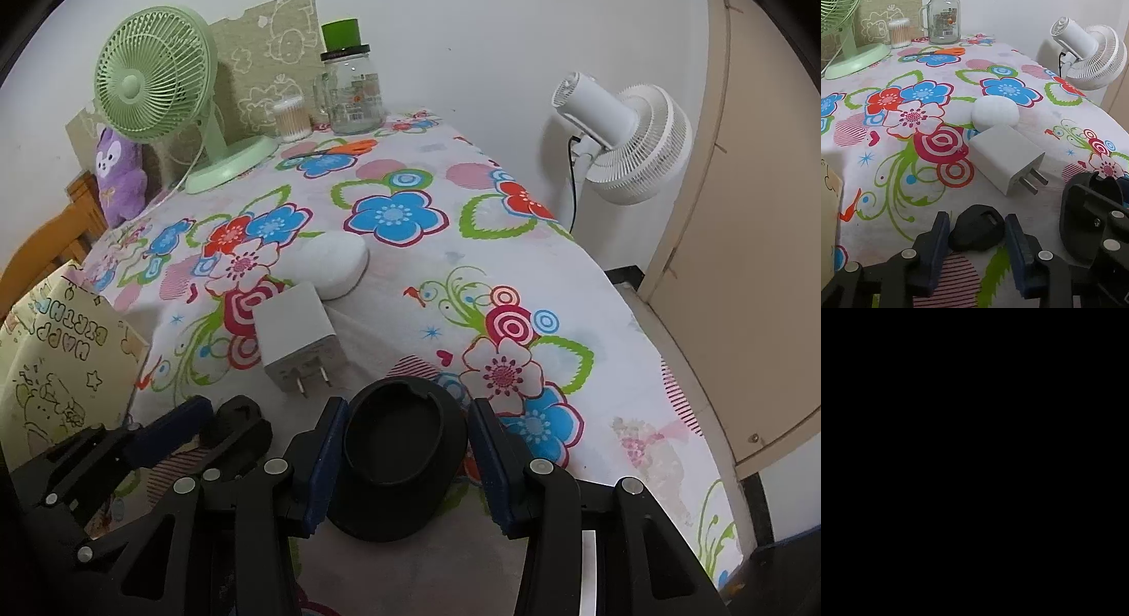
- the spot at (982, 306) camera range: 0.087 meters
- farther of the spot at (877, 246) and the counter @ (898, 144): the counter @ (898, 144)
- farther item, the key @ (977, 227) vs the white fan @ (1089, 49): the white fan
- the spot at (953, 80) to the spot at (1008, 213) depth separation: 0.133 meters
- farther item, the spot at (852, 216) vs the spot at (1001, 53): the spot at (1001, 53)
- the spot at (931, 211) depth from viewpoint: 0.129 meters
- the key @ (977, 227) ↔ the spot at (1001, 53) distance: 0.353 meters
